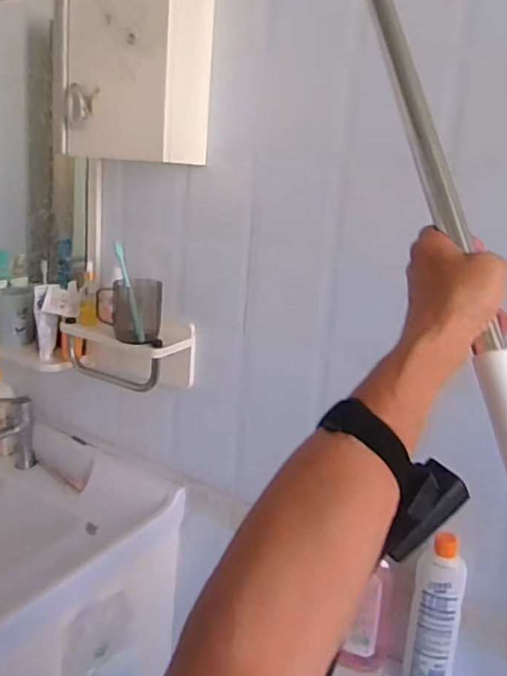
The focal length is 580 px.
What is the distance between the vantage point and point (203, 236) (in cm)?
99.6

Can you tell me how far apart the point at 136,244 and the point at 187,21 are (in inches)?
15.64

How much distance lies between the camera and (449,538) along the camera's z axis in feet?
2.783

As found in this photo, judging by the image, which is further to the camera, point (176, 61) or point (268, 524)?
point (176, 61)

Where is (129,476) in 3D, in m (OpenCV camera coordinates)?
(-0.250, 0.273, 1.181)

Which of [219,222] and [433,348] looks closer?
[433,348]

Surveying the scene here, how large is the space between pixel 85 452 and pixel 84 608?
359 millimetres

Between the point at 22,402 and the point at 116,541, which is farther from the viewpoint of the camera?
the point at 22,402

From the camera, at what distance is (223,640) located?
310 mm

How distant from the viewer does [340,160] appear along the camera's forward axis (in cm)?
83.2

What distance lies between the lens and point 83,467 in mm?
1233

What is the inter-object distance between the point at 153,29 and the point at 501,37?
0.487m

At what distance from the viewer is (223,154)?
3.108 feet

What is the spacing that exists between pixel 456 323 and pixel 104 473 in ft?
3.161

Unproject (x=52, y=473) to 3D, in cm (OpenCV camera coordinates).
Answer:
(-42.4, 28.3, 123.7)

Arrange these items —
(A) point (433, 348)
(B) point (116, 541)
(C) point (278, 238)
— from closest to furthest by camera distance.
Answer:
1. (A) point (433, 348)
2. (C) point (278, 238)
3. (B) point (116, 541)

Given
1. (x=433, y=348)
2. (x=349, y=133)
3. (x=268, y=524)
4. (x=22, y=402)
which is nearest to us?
(x=268, y=524)

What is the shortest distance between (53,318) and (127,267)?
0.628 feet

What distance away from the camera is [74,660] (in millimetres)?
953

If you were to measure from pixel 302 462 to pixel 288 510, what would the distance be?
0.115 ft

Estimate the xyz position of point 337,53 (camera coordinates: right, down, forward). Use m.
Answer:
(0.121, -0.408, 0.802)

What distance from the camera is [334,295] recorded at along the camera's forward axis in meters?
0.901

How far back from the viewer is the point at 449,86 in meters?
0.725
